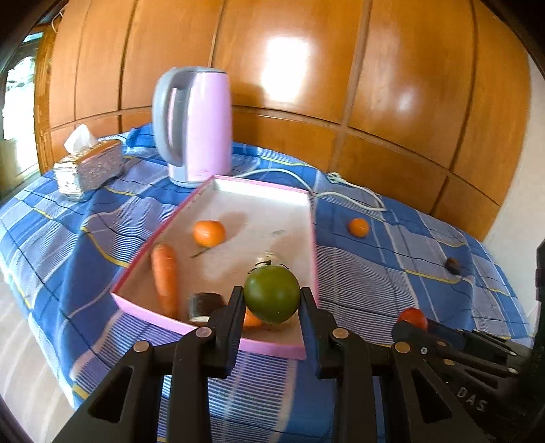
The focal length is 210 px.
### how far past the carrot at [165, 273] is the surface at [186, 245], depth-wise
6.9 cm

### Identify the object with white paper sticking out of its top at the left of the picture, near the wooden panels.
It is a tissue box.

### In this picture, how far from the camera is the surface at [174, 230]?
26.0 cm

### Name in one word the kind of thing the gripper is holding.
Fruit

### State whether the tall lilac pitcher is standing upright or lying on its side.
The pitcher is standing upright.

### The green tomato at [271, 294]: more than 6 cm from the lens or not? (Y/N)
Y

